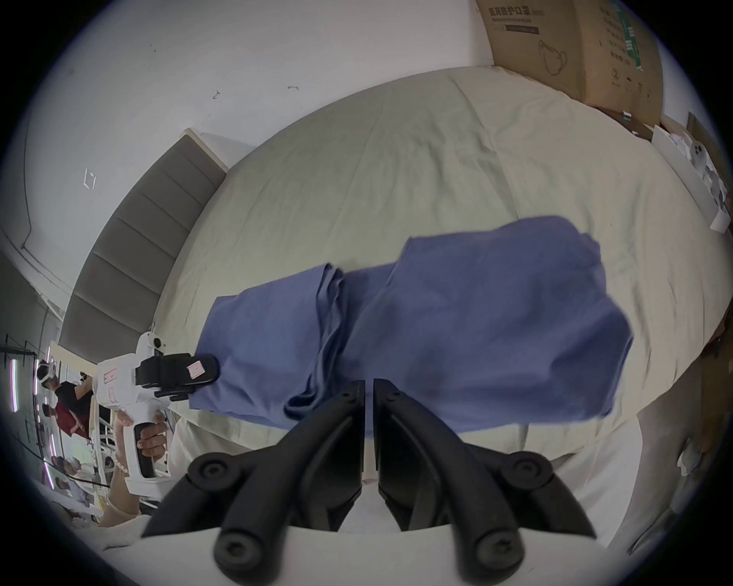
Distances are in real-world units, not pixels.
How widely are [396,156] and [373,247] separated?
0.182 meters

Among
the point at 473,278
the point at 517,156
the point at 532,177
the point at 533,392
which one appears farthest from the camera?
the point at 517,156

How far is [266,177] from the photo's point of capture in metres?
0.494

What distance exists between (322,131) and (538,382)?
70.8cm

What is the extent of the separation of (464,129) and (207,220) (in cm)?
78.7

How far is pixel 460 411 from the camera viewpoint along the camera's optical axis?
0.433ft

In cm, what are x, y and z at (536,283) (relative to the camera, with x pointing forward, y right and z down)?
(14.2, 14.0, -0.8)

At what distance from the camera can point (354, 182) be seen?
305 millimetres

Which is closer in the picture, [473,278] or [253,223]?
[473,278]

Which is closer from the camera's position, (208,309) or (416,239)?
(416,239)

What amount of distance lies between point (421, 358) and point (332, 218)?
0.218 m

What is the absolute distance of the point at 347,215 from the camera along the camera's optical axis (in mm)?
274

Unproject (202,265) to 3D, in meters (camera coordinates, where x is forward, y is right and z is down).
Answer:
(0.434, -0.404, -0.069)

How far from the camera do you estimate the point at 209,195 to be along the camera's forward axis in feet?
2.675

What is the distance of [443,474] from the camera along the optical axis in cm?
4.3

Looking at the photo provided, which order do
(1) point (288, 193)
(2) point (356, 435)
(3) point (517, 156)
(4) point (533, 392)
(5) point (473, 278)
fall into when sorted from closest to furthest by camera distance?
(2) point (356, 435) → (4) point (533, 392) → (5) point (473, 278) → (3) point (517, 156) → (1) point (288, 193)

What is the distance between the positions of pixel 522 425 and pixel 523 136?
384mm

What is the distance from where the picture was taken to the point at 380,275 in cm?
20.9

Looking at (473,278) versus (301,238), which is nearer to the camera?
(473,278)

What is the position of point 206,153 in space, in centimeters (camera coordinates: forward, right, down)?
(79.2, -85.7, -75.4)

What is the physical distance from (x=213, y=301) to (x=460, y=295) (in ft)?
1.288

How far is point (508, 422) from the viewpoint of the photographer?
11.6 centimetres

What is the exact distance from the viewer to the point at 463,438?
12.7cm
